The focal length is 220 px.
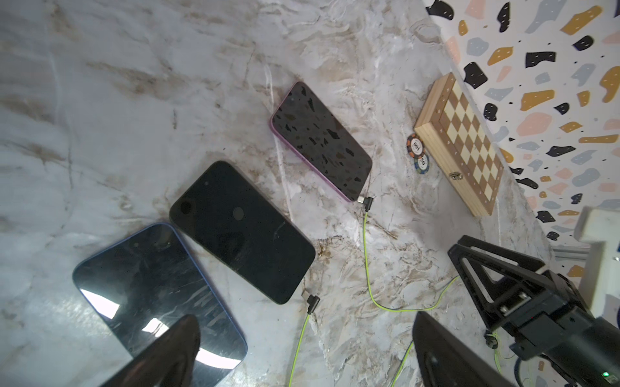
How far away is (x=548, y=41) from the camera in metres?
0.387

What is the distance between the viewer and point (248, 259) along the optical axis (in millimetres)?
216

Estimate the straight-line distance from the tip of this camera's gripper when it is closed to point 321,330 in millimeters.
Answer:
192

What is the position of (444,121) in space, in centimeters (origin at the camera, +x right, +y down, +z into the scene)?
(22.9, -12.4, 35.9)

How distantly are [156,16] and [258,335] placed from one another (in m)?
0.298

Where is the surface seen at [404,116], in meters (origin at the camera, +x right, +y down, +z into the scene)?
(0.162, -0.131, 0.357)

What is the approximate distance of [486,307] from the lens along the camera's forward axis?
22.0cm

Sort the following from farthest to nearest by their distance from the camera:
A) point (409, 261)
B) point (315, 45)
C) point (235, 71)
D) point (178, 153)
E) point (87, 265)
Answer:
point (409, 261), point (315, 45), point (235, 71), point (178, 153), point (87, 265)

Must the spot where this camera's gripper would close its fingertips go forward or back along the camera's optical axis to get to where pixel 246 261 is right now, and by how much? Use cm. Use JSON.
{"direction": "forward", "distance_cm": 12.0}

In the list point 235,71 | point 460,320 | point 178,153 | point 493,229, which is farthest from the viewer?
point 493,229

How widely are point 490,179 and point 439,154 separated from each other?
0.150m

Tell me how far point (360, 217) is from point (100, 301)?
271 millimetres

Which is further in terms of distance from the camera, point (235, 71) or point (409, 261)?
point (409, 261)

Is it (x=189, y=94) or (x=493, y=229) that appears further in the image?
(x=493, y=229)

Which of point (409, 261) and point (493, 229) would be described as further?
point (493, 229)

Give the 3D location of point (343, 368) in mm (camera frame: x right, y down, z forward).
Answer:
(47, 197, 274)

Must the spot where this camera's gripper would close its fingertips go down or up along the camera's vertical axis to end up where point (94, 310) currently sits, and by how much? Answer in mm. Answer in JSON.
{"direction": "down", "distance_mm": 25}

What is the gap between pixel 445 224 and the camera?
0.401 m

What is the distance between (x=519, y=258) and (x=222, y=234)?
32.8 cm

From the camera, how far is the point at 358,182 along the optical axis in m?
0.290

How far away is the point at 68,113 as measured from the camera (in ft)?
0.535

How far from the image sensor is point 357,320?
28.9cm

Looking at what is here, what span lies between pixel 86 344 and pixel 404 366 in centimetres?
38.0

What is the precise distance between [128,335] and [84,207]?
0.321 feet

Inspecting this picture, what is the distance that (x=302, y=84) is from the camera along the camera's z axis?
253mm

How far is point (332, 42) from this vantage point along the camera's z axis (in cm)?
29.0

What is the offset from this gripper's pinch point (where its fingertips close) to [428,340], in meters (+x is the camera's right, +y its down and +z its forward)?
(0.047, 0.000, -0.012)
